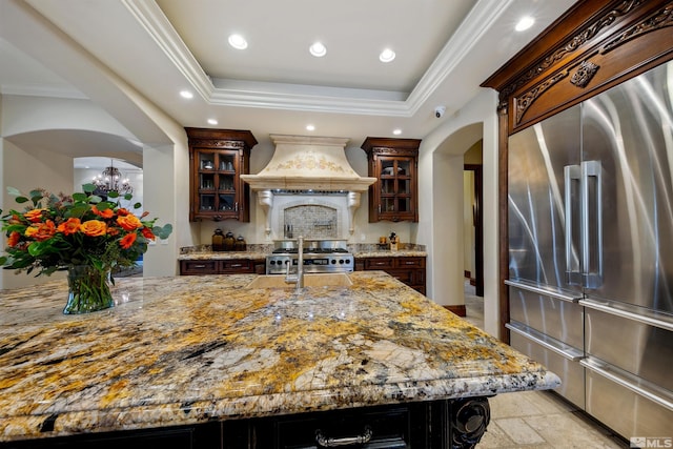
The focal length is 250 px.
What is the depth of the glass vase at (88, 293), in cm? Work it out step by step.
Opposite edges: (65, 303), (114, 303)
True size ≈ 21.5 cm
Size in pixels = 114 − 65 = 49 px
Distance from the camera = focal length × true size ÷ size in pixels = 250 × 21.5 ÷ 49 = 109.7 cm
